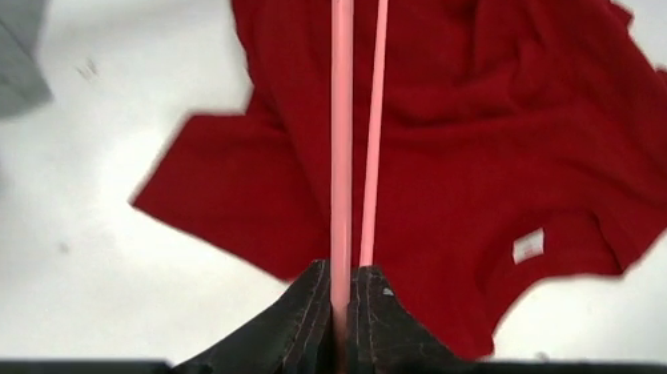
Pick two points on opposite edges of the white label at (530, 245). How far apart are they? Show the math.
Actual size ≈ 2.7 cm
Opposite edges: (513, 252), (543, 240)
Apparent size = √((543 − 513)² + (252 − 240)²) = 32 px
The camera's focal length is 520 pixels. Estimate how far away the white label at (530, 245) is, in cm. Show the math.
Depth = focal length × actual size ÷ apparent size = 520 × 2.7 ÷ 32 = 43.9 cm
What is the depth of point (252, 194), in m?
0.397
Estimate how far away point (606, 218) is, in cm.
43.5
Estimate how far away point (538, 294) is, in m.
0.423
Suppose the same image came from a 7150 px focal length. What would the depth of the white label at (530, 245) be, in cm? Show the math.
Depth = focal length × actual size ÷ apparent size = 7150 × 2.7 ÷ 32 = 603.3 cm
